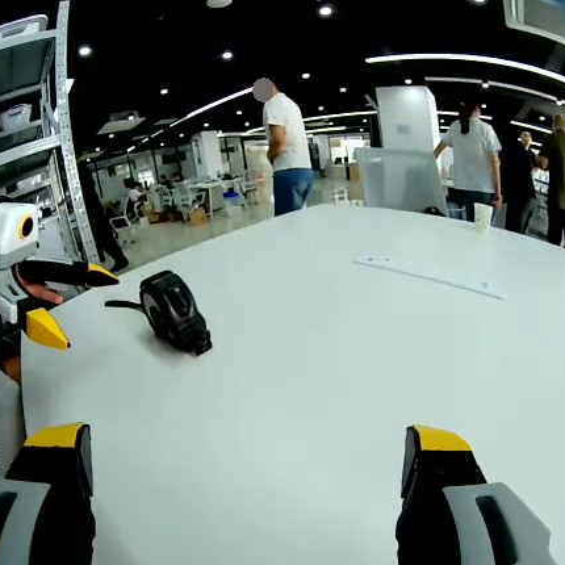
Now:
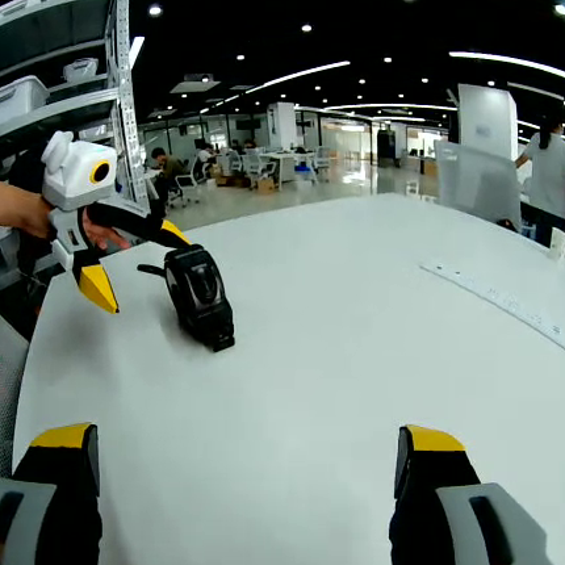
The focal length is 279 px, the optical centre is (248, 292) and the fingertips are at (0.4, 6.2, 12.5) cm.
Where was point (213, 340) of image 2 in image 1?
[194, 346]
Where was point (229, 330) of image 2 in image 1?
[205, 336]
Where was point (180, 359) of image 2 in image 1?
[165, 368]
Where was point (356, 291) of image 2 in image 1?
[305, 290]
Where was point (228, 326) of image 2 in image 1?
[204, 333]
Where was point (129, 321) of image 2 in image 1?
[111, 344]
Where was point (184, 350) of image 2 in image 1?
[168, 359]
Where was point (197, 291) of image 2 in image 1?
[175, 307]
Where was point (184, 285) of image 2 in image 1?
[163, 304]
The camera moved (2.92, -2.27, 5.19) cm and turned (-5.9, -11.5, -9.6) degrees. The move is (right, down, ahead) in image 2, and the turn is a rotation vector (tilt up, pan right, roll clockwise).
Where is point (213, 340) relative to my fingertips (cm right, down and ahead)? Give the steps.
In image 1: (194, 346)
Lens distortion: small
Without the rotation = (194, 346) rotated by (5.9, 11.5, 9.6) degrees = (245, 311)
Parallax in x = 245 - 213 = 32 px
Pixels from centre = 245 - 248 = -3 px
Depth = (focal length * move right - pixels from centre * move ahead) / parallax = (279 * 2.92 - (-3) * 5.19) / 32 = (814.68 - (-15.57)) / 32 = 830.25 / 32 = 25.9 cm
Right of the camera = (x - centre x) * depth / focal length = (213 - 248) * 25.9 / 279 = -3.2 cm
Down from the camera = (y - centre y) * depth / focal length = (340 - 292) * 25.9 / 279 = 4.5 cm
Offset = (right, down, depth) - fingertips = (-3.2, 4.5, 25.9) - (0.4, 6.2, 12.5) = (-3.6, -1.7, 13.4) cm
Between the fingers? no
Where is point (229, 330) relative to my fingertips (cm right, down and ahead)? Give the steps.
In image 1: (205, 336)
Lens distortion: small
Without the rotation = (205, 336) rotated by (5.9, 11.5, 9.6) degrees = (257, 304)
Parallax in x = 257 - 229 = 28 px
Pixels from centre = 257 - 248 = 9 px
Depth = (focal length * move right - pixels from centre * move ahead) / parallax = (279 * 2.92 - 9 * 5.19) / 28 = (814.68 - 46.71) / 28 = 767.97 / 28 = 27.4 cm
Right of the camera = (x - centre x) * depth / focal length = (229 - 248) * 27.4 / 279 = -1.9 cm
Down from the camera = (y - centre y) * depth / focal length = (330 - 292) * 27.4 / 279 = 3.7 cm
Offset = (right, down, depth) - fingertips = (-1.9, 3.7, 27.4) - (0.4, 6.2, 12.5) = (-2.3, -2.5, 14.9) cm
Between the fingers? no
